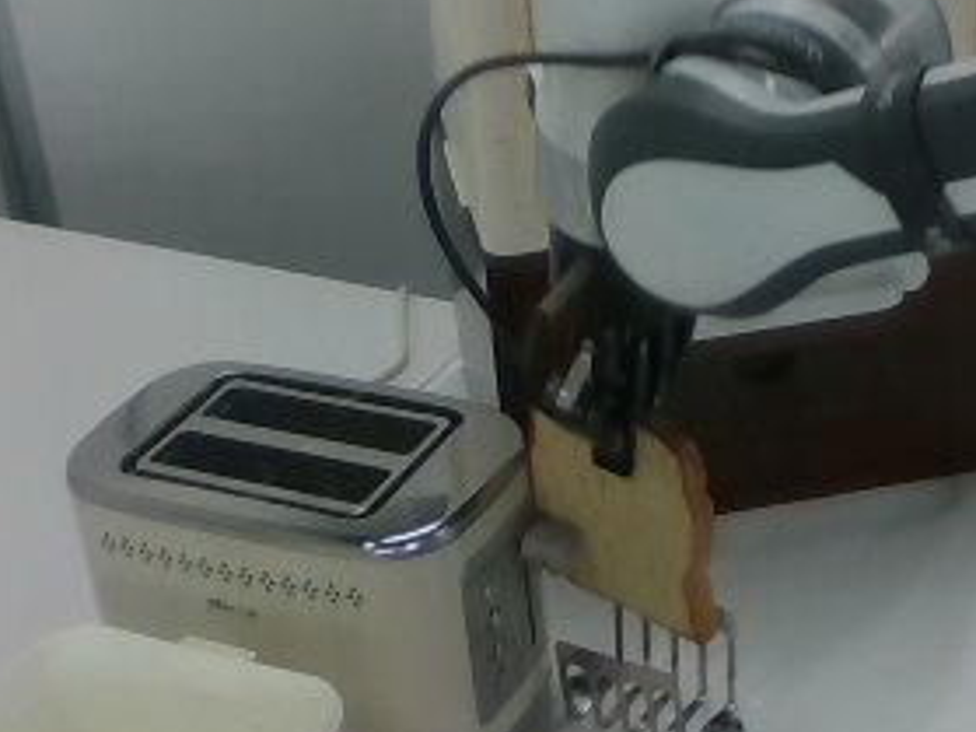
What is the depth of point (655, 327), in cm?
106.4
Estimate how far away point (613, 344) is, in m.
1.024
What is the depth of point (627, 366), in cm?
105.1
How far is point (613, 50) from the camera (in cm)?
88.6
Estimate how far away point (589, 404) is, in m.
1.025
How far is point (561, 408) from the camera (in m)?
1.033
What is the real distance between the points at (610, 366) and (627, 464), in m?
0.100
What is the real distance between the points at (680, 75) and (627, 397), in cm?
27.7
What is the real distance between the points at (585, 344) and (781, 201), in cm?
25.8
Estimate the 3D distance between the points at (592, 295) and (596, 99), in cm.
11.9
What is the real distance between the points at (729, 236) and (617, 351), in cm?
23.6
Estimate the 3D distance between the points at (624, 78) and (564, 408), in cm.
19.1
